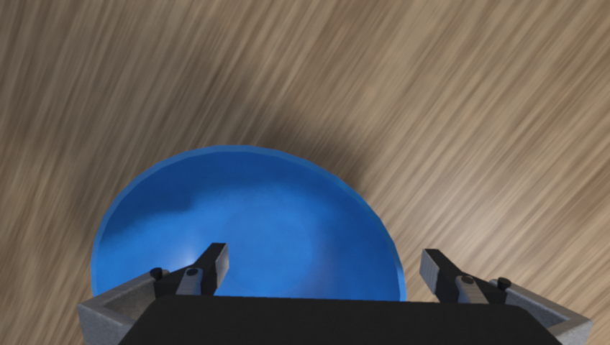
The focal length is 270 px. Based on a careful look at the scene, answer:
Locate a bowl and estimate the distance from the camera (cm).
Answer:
(259, 223), 18.8 cm

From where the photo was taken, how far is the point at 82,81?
17.7 centimetres

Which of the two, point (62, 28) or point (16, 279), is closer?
point (62, 28)

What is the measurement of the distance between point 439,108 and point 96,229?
256 millimetres

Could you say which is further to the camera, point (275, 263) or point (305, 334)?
point (275, 263)

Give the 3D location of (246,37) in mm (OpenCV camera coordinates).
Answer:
(-36, -83, 165)

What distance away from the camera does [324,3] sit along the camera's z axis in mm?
158

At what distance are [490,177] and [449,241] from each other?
0.050 m

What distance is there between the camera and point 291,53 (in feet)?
0.543

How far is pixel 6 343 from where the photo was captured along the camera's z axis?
0.765 ft

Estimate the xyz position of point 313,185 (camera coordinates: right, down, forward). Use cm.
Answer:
(0.5, 0.7, 15.5)

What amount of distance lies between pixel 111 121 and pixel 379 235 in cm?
18.7

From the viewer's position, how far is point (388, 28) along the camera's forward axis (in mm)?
159

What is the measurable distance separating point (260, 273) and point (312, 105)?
125mm

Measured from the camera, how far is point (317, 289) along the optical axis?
0.194 m

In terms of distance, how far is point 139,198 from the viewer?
0.143 metres

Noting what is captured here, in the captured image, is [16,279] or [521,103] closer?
[521,103]

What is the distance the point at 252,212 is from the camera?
18.7 cm
